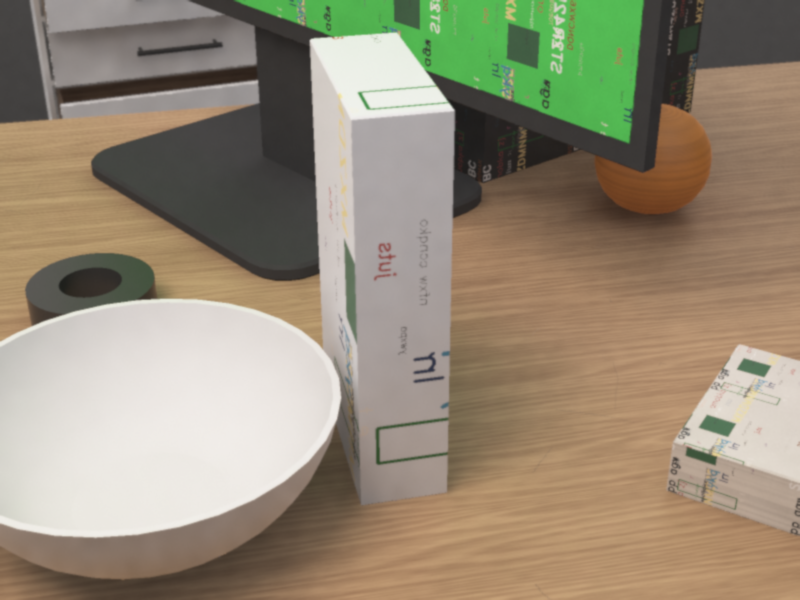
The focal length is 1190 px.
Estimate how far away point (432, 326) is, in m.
0.45
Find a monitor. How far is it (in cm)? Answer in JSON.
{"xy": [470, 55], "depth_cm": 58.4}
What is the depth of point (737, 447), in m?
0.48
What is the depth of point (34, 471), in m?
0.49
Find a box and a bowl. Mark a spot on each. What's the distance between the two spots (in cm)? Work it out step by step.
Box: pixel (385, 258), depth ≈ 43.3 cm
Bowl: pixel (156, 434), depth ≈ 52.1 cm
Difference in the image plane ≈ 12.5 cm
Depth difference = 52.1 - 43.3 = 8.8 cm
Straight-line distance = sqrt(difference in the image plane^2 + depth difference^2) = sqrt(12.5^2 + 8.8^2) = 15.3 cm
